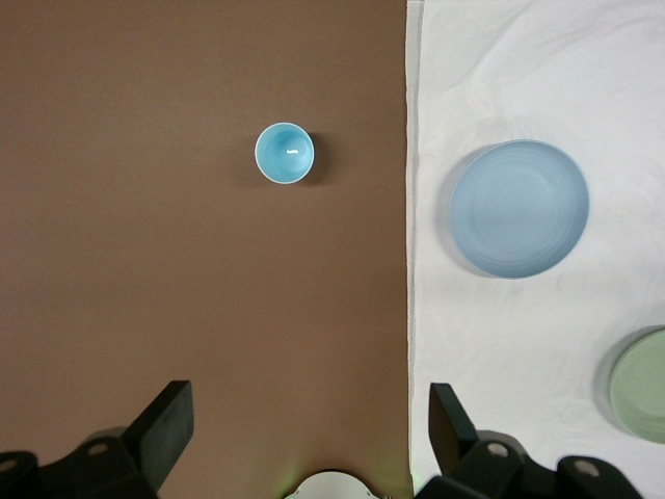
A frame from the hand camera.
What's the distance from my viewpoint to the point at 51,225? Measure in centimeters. 63.0 cm
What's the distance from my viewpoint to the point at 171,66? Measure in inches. 22.6 in
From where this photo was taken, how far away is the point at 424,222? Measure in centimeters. 60.1 cm
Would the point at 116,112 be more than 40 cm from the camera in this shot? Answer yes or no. Yes
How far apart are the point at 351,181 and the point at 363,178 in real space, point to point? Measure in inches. 0.7 in
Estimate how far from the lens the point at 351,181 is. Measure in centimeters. 59.6 cm
